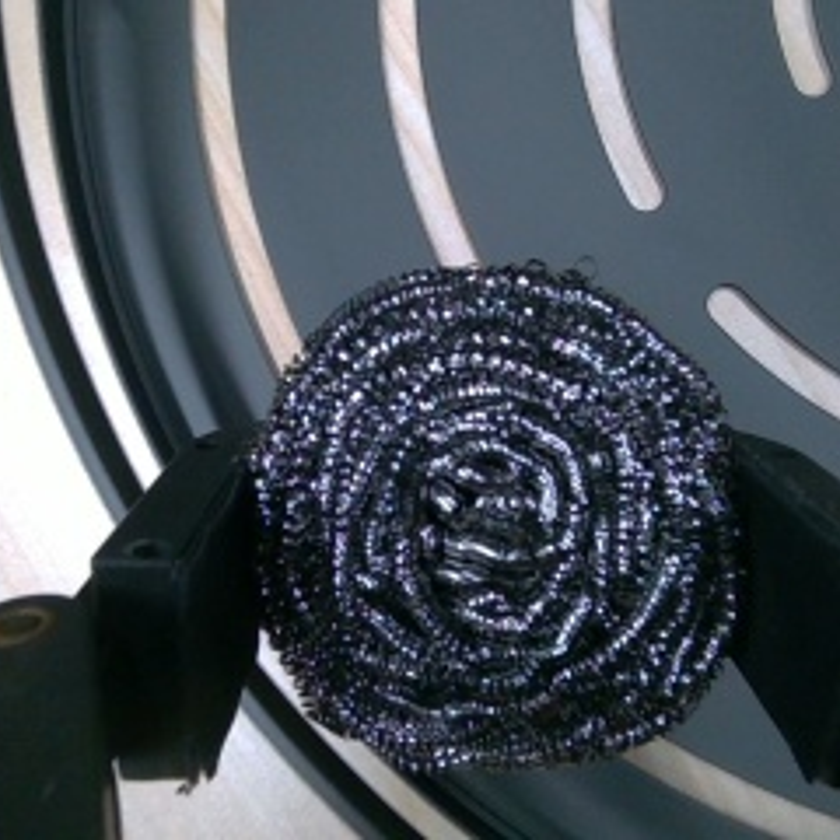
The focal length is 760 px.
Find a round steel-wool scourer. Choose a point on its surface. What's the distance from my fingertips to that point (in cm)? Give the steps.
Where the fingertips would meet: at (468, 463), depth: about 11.2 cm
Round steel-wool scourer: at (488, 463), depth: about 7.1 cm
Forward = object depth - fingertip depth = 7.1 - 11.2 = -4.1 cm
Right of the fingertips: about -0.1 cm
Down from the fingertips: about -0.2 cm
Total distance = sqrt(forward^2 + right^2 + down^2) = sqrt((-4.1)^2 + (-0.1)^2 + (-0.2)^2) = 4.1 cm
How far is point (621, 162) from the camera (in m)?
0.155
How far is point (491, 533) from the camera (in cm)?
7.0
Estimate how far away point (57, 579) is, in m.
0.162
